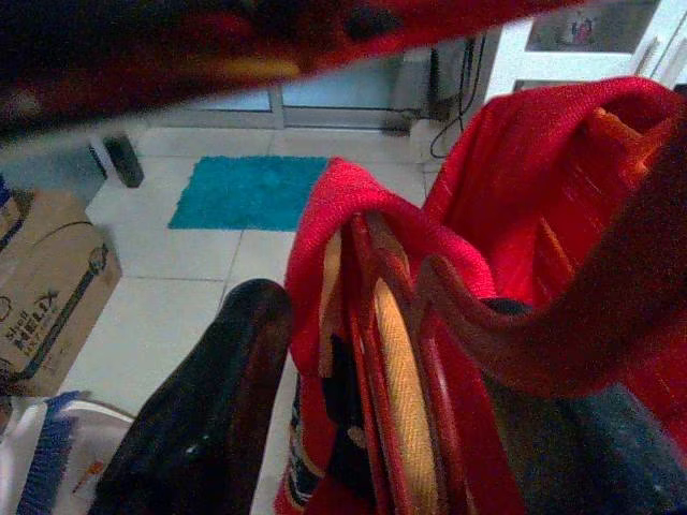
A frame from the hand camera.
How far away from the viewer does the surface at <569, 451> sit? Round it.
0.06 m.

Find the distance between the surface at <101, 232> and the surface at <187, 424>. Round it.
1.22 m.

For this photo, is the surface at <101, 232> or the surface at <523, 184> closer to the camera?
The surface at <523, 184>.

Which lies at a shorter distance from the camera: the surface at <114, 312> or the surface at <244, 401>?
The surface at <244, 401>.

